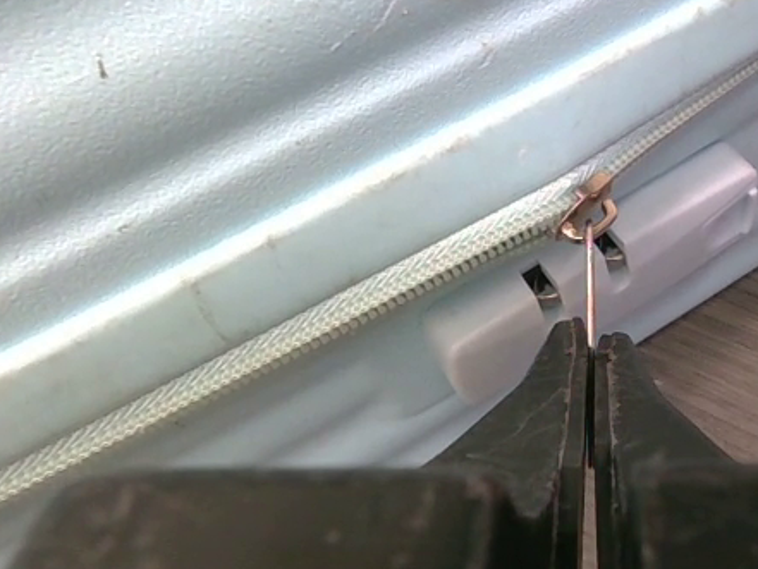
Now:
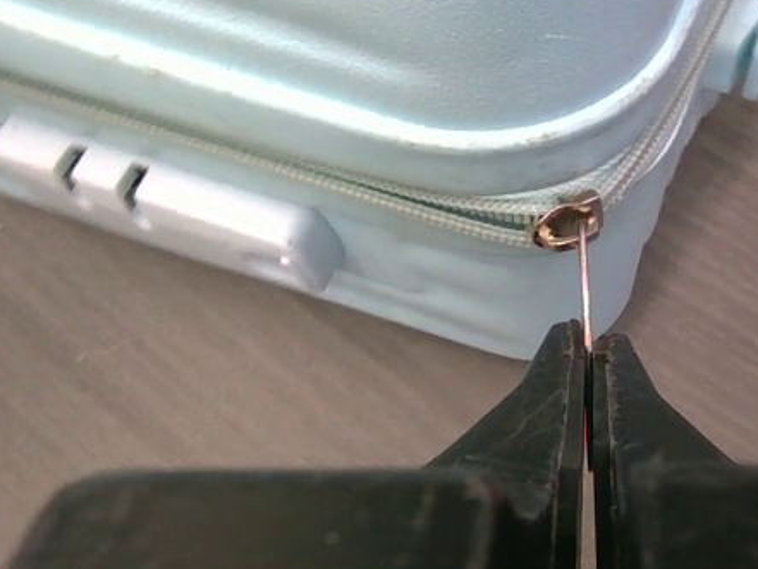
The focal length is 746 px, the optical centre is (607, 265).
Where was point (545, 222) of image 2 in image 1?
moved
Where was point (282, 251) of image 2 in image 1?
hidden
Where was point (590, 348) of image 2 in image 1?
on the gripper
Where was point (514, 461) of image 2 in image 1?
on the gripper
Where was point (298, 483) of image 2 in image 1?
on the gripper
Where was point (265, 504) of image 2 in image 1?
on the gripper
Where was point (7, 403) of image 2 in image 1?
out of view
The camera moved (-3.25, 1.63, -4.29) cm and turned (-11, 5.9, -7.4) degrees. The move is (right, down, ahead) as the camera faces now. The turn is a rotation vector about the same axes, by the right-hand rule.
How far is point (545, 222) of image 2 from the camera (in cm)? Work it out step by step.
Match in image 1: it moved, so can't triangulate
Estimated depth ≈ 15.5 cm
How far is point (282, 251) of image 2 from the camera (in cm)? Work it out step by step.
Match in image 1: hidden, so can't triangulate
Estimated depth ≈ 18.6 cm
